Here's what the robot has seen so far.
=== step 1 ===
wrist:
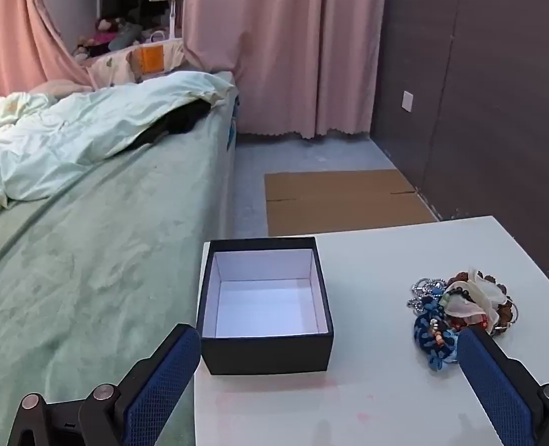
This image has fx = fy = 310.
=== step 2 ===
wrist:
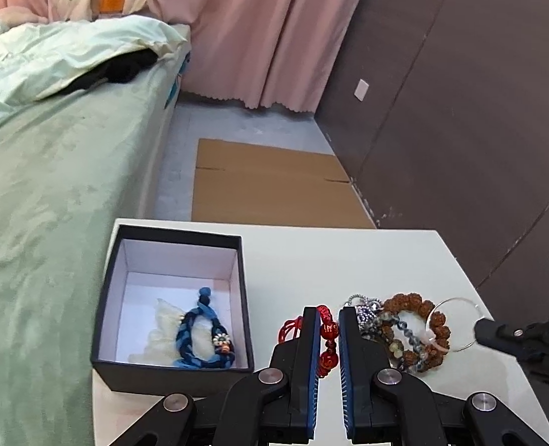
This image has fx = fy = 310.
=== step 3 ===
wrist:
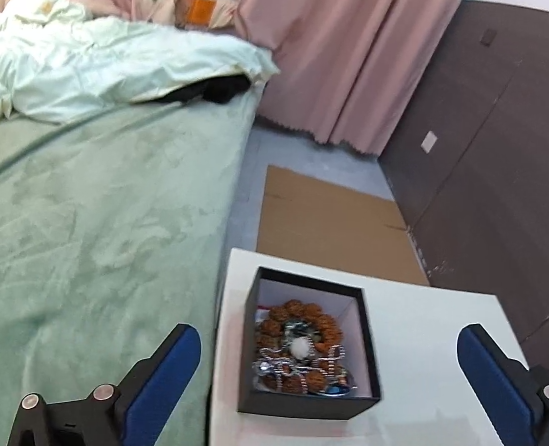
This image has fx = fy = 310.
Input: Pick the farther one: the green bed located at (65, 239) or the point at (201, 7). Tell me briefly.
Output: The point at (201, 7) is farther.
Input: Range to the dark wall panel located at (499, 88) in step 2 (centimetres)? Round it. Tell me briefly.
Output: It's about 61 centimetres away.
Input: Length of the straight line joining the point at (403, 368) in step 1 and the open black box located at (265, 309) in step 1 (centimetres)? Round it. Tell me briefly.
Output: About 14 centimetres.
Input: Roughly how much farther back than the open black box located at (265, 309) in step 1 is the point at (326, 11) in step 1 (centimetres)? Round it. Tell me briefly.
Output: 98 centimetres farther.
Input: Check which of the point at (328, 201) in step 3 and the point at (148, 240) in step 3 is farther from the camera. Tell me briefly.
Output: The point at (328, 201) in step 3 sits farther back.
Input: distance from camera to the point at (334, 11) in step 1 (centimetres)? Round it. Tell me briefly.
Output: It's roughly 128 centimetres from the lens.
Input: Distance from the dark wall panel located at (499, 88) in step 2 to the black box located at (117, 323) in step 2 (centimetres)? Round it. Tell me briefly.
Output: The distance is about 93 centimetres.
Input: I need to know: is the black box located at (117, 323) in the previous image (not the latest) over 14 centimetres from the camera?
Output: Yes.
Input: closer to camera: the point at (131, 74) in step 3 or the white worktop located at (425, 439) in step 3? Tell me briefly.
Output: That would be the white worktop located at (425, 439) in step 3.
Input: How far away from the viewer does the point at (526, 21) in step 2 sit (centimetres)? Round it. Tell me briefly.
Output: Roughly 48 centimetres.
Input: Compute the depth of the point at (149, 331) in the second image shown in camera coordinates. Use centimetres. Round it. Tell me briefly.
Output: 22 centimetres or so.
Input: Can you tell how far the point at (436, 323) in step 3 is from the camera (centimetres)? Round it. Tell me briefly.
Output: It's roughly 35 centimetres from the lens.
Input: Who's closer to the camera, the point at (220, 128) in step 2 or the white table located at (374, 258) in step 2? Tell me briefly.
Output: The white table located at (374, 258) in step 2, it seems.
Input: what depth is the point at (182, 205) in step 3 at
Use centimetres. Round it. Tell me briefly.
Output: The camera is 39 centimetres from the point at (182, 205) in step 3.
